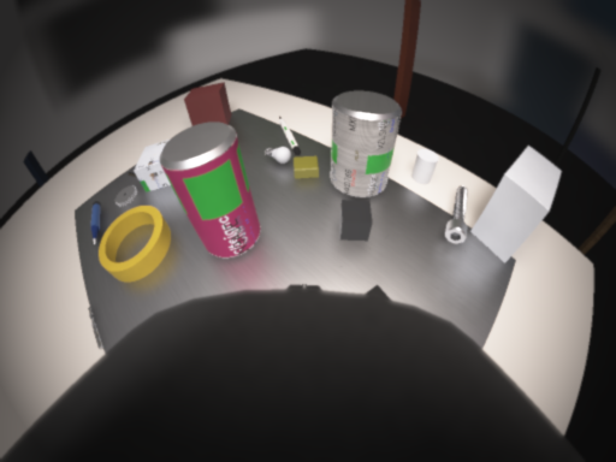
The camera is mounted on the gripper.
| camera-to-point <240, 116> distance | 461 millimetres. |
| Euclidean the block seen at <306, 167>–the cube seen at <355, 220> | 114 millimetres. |
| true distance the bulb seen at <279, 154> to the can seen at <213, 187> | 172 millimetres. |
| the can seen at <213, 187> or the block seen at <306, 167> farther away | The block. |
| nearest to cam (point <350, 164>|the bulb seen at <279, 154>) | Point <350, 164>. |
